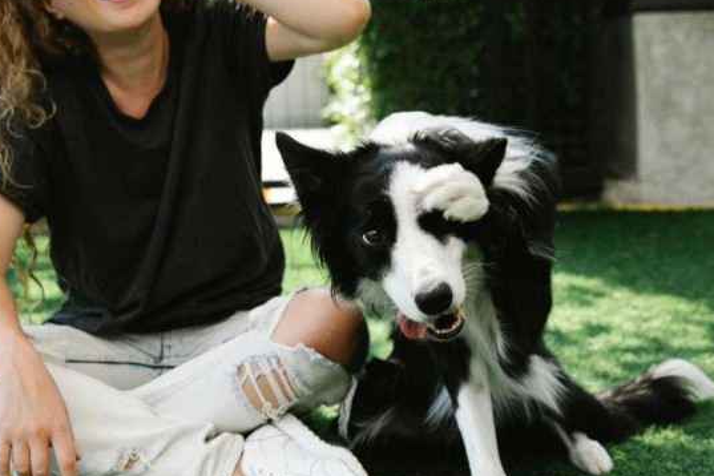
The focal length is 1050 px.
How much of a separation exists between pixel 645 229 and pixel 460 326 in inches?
128

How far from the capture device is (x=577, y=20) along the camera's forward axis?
5.47m

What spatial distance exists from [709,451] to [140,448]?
1.29 m

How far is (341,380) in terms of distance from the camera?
2.43 m

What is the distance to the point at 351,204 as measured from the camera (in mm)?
2023

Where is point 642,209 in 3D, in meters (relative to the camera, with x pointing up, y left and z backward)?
(0.15, -1.46, -5.50)

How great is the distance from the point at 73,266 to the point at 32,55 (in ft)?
1.70

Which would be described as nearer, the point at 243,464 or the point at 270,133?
the point at 243,464

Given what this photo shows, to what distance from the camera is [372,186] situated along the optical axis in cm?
196

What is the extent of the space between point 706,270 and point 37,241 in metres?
3.27

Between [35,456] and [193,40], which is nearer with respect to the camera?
[35,456]

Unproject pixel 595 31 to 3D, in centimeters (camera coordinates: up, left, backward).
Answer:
(105, -121, -544)

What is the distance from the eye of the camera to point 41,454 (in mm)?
1992

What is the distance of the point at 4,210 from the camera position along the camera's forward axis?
2.30m

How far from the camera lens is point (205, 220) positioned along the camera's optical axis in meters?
2.48

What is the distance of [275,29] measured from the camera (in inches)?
98.2

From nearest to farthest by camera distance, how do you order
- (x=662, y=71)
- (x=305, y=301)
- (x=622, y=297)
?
1. (x=305, y=301)
2. (x=622, y=297)
3. (x=662, y=71)

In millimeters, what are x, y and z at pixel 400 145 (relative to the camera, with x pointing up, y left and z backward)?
(181, -85, -2070)

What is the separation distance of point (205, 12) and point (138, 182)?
18.3 inches

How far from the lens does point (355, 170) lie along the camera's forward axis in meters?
2.06

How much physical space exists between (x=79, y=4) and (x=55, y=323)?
0.80 meters

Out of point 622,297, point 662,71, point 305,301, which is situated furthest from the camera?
point 662,71
